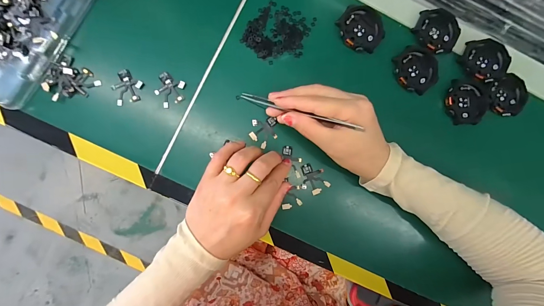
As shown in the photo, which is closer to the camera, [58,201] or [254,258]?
[254,258]

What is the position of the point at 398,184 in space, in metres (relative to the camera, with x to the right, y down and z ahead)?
(0.124, 0.031, 0.252)

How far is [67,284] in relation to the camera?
99.2 centimetres

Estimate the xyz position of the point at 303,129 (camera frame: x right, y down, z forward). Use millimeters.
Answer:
(30, -22, 247)

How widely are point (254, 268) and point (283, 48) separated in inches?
14.36

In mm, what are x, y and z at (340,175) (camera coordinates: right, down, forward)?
(78, 25, 296)

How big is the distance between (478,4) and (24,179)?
138.3cm

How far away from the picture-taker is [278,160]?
0.869ft

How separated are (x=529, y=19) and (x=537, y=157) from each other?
0.760 ft

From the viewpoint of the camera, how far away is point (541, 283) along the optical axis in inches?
9.38

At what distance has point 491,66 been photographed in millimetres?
313

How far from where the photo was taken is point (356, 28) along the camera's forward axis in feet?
1.004

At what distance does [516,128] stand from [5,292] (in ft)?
5.211

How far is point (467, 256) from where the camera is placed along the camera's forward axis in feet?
0.929

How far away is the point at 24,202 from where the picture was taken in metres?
0.999

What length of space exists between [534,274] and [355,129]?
219mm

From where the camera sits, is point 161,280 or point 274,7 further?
point 274,7

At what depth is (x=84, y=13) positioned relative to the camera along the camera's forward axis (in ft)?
0.900

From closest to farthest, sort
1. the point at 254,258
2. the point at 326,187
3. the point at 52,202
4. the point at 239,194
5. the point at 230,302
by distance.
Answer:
the point at 239,194 → the point at 326,187 → the point at 230,302 → the point at 254,258 → the point at 52,202

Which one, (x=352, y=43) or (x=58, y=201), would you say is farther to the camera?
(x=58, y=201)

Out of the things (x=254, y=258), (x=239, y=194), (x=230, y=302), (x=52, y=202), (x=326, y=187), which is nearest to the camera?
(x=239, y=194)

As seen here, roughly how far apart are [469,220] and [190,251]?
276 millimetres

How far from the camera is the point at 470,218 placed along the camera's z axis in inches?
10.12
